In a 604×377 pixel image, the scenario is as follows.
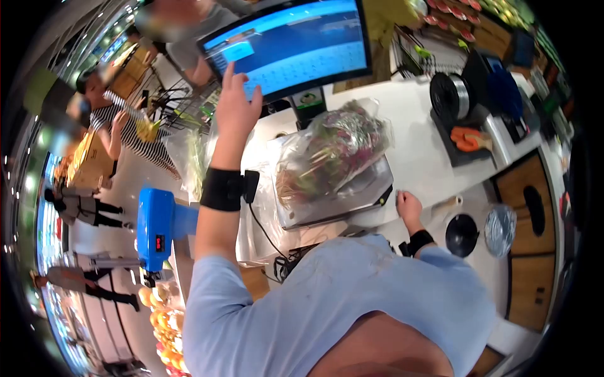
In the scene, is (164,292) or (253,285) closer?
(164,292)

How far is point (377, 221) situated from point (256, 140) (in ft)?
2.002

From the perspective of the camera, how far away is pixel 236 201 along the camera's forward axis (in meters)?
0.377

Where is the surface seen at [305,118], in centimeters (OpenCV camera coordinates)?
(5.2, -24.1, 67.2)

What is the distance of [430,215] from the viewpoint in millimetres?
1286

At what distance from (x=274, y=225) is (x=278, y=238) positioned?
5.0 cm

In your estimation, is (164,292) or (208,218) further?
(164,292)

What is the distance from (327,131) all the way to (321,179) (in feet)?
0.400

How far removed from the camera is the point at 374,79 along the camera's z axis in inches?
37.46

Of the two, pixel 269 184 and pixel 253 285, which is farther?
pixel 253 285

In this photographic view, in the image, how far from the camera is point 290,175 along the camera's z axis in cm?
49.3

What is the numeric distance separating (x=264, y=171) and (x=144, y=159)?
98.1 centimetres

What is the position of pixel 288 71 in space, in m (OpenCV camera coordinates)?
(-0.007, -0.271, 0.407)

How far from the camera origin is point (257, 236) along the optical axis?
2.327 ft

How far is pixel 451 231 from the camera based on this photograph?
1126 mm

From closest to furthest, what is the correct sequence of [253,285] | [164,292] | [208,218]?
[208,218], [164,292], [253,285]

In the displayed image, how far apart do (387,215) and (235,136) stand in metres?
0.569

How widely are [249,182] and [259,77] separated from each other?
25.2 cm

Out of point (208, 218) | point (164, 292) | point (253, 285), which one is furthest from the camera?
point (253, 285)

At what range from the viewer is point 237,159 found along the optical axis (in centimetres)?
35.1

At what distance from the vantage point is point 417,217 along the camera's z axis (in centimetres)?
52.2

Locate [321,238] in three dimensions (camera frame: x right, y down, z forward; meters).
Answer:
(0.108, 0.189, 0.654)

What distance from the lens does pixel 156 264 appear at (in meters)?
0.436
